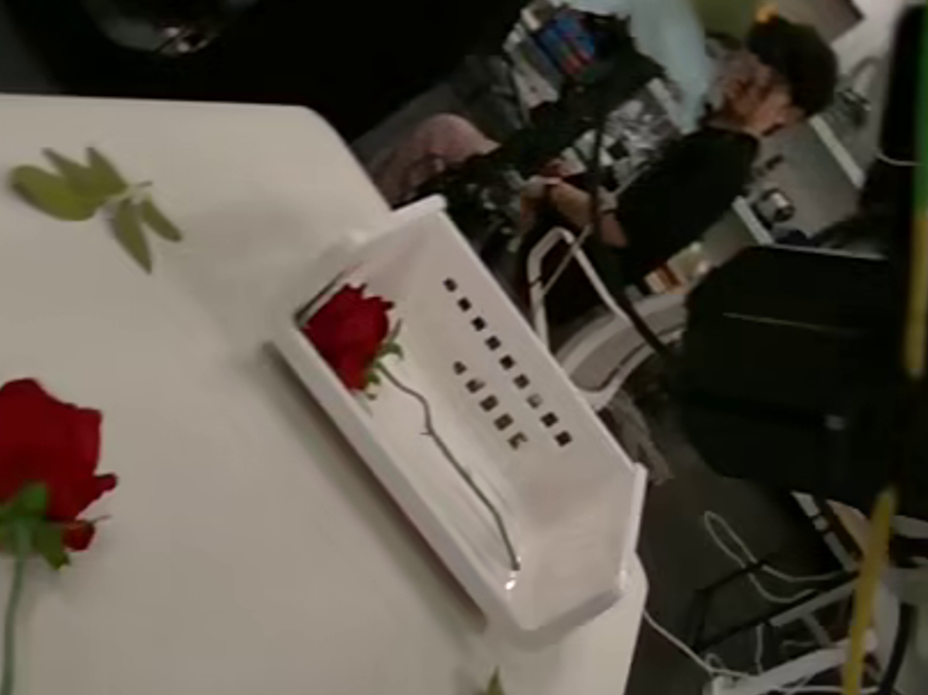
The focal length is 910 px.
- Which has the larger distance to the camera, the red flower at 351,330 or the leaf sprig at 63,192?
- The red flower.
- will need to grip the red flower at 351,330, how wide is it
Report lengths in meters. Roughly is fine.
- 0.07 m.
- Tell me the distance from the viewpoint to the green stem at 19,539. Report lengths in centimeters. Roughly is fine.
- 44 cm.
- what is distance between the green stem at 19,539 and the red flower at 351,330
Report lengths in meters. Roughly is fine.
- 0.37 m.
